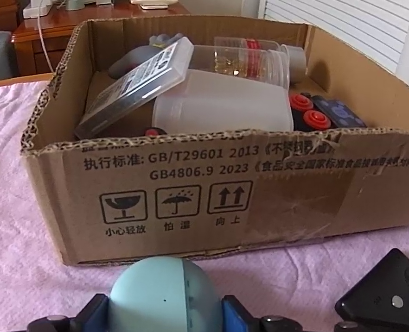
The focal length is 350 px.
Prompt: Camera-wise, the blue ball located at (165,322) or pixel (379,238), which is closer?
Response: The nearer one is the blue ball located at (165,322).

Prompt: From the blue ball located at (165,322), how far is the cardboard box located at (262,192)? Report lengths in cm. A rough figure will do.
Response: They're about 7 centimetres apart.

Prompt: Tell me how far into the scene pixel (13,250) sits, measured from the camera. Report lengths in cm. A rough figure will do.
Response: 17 centimetres.

Prompt: I'd like the distance from the camera to the cardboard box located at (262,192). Report lengths in cm. A rough figure will do.
Response: I'd say 16 centimetres.

